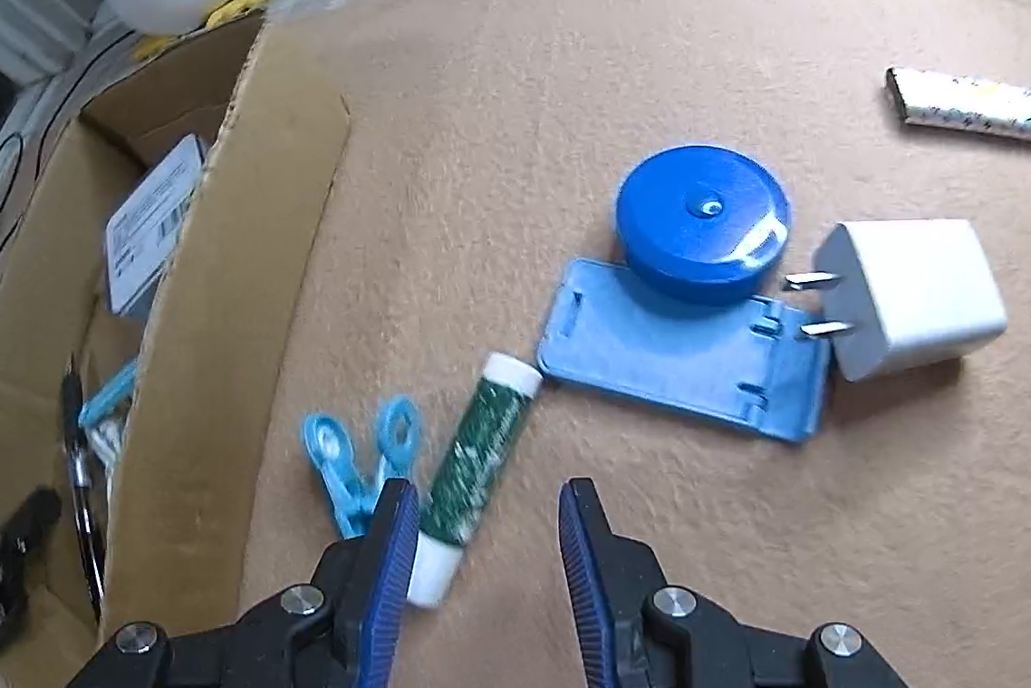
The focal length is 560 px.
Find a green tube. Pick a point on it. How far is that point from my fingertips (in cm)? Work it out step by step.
Where the fingertips would meet: at (491, 505), depth ≈ 12.9 cm
Green tube: at (491, 423), depth ≈ 14.3 cm
Ahead = object depth - fingertip depth = 14.3 - 12.9 = 1.4 cm
Right of the fingertips ≈ 0.0 cm
Down from the fingertips ≈ -1.8 cm
Straight-line distance = √(ahead² + right² + down²) = √(1.4² + 0.0² + (-1.8)²) = 2.3 cm
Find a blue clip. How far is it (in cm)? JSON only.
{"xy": [400, 423], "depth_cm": 16.0}
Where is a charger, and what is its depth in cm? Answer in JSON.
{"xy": [909, 292], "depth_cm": 10.0}
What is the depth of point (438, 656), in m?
0.14
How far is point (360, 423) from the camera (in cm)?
17.2
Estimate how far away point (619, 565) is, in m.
0.09
